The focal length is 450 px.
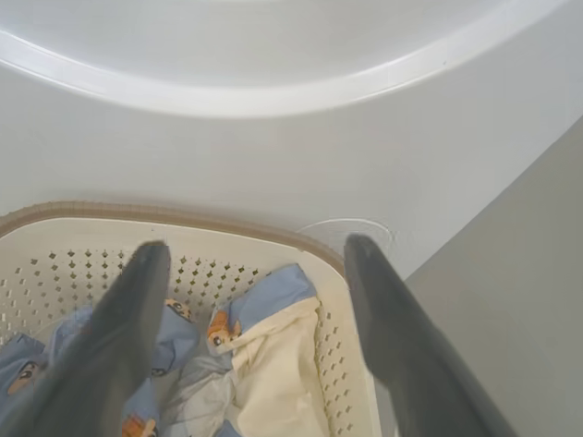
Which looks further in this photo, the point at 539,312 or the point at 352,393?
the point at 539,312

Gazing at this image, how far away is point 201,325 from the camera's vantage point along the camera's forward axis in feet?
1.32

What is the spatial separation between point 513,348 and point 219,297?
1.147 ft

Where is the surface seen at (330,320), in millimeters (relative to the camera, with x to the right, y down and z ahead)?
(30, 80, 373)

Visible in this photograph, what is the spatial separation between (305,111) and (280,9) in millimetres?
68

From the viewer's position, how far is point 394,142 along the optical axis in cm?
32.1

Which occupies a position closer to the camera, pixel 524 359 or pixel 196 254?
pixel 196 254

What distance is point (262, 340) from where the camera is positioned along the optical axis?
13.41 inches

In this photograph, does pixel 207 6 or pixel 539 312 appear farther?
pixel 539 312

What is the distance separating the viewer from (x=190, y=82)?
0.28m

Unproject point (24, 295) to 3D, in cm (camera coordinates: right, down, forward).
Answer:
(-19.9, 5.8, 33.7)

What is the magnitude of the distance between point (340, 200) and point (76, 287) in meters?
0.23

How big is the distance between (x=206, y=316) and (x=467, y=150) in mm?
255

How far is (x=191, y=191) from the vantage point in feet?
1.15

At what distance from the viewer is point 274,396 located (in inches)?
12.78

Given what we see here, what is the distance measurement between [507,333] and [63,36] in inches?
21.14

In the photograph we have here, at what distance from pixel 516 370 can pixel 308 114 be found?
0.40 m

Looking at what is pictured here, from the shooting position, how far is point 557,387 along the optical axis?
529 millimetres

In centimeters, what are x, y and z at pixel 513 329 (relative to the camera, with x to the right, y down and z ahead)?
(25.6, 12.7, 55.5)

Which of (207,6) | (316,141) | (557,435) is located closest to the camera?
(207,6)

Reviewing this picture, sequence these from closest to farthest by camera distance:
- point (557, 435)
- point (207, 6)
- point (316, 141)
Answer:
point (207, 6) < point (316, 141) < point (557, 435)

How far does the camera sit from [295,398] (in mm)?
329

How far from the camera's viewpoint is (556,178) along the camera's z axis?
0.75m
